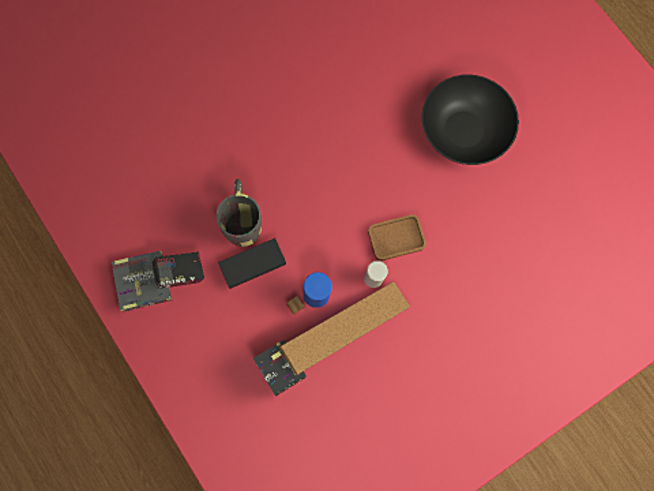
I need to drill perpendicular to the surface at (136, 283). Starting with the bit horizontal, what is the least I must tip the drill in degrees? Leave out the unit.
90
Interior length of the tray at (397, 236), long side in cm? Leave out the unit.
8.1
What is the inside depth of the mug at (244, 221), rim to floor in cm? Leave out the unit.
8.3
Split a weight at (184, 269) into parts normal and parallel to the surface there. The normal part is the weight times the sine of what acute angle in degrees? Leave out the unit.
66
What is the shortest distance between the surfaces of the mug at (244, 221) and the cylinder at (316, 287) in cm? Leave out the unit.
11.2
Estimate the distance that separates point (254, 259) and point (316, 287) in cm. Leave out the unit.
13.2
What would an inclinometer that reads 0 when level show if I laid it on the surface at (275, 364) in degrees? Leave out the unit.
0
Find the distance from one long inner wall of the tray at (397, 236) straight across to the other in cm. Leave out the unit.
5.4
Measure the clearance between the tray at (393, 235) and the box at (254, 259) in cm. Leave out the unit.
14.8
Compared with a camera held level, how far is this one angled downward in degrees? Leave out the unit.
77
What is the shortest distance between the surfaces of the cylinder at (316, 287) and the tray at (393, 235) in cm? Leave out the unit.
9.6
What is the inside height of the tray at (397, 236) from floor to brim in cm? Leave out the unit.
1.1
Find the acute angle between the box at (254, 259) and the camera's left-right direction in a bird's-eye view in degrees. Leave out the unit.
24
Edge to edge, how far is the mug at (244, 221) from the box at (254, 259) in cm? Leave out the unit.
0.8
